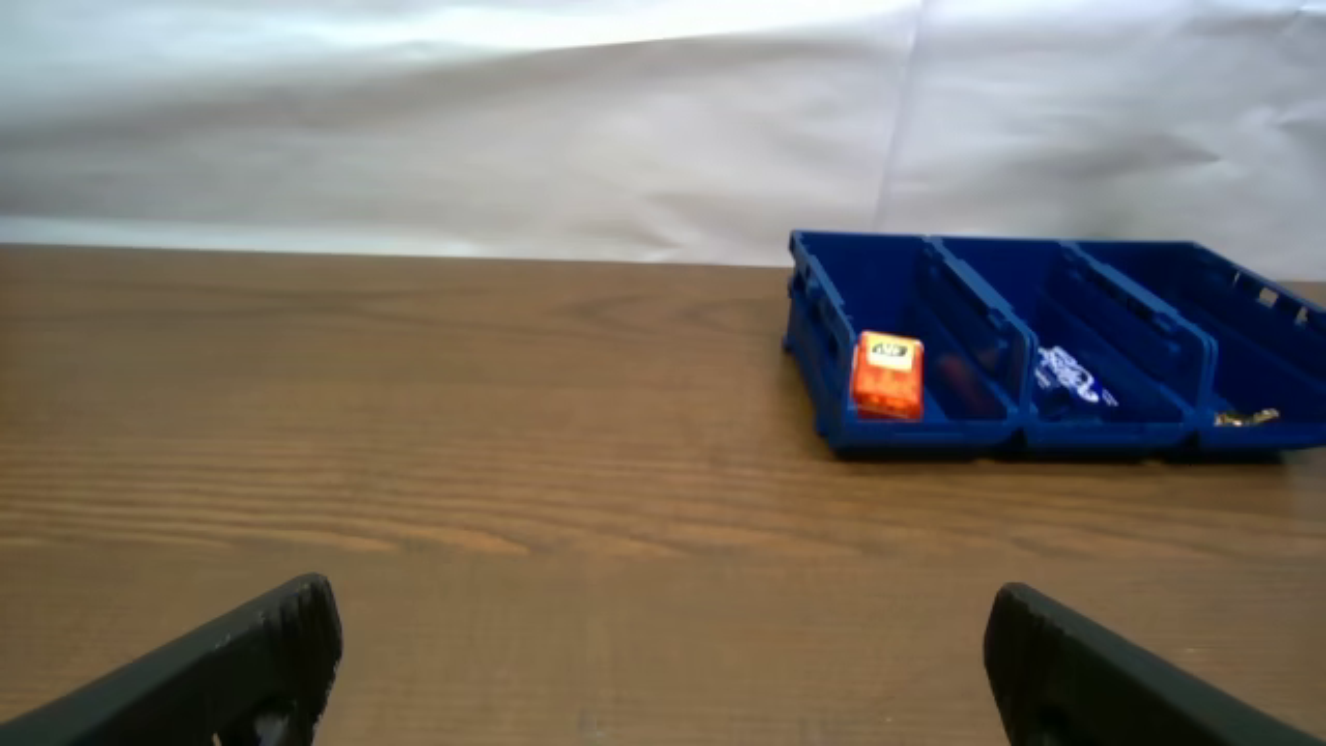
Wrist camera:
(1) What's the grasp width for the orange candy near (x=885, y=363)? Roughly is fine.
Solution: Close to 4 cm.
